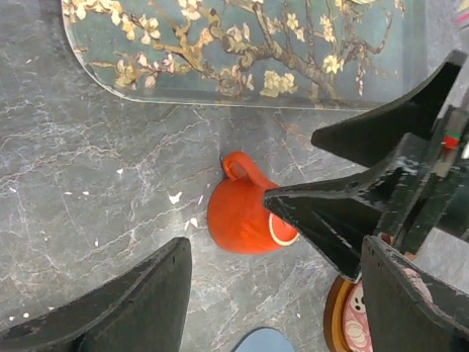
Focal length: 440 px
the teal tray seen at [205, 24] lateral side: Left
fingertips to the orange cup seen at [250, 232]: 17.4 centimeters
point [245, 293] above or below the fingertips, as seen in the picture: Below
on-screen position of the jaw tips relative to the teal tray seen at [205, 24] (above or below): Below
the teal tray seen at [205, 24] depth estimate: 32.3 centimeters
